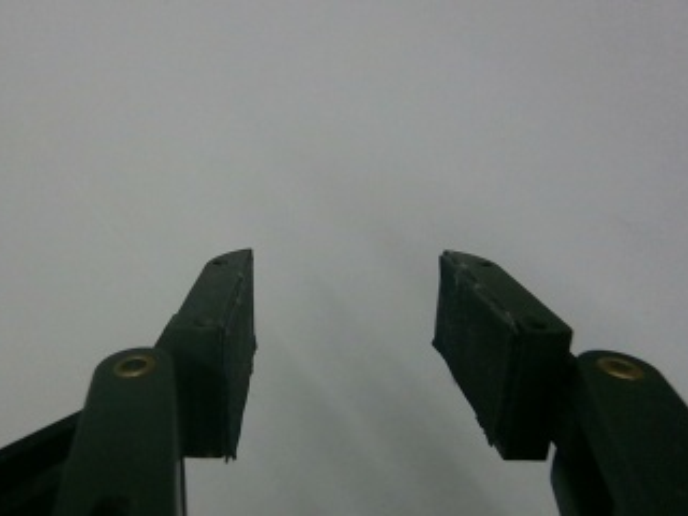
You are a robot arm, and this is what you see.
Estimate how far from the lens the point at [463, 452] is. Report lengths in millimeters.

approx. 148 millimetres

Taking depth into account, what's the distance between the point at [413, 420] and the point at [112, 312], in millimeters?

approx. 116 millimetres

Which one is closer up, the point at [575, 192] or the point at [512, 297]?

the point at [512, 297]

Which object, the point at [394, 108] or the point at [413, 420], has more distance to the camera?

the point at [394, 108]

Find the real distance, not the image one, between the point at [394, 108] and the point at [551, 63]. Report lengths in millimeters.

approx. 79 millimetres

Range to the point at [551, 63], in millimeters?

approx. 228 millimetres

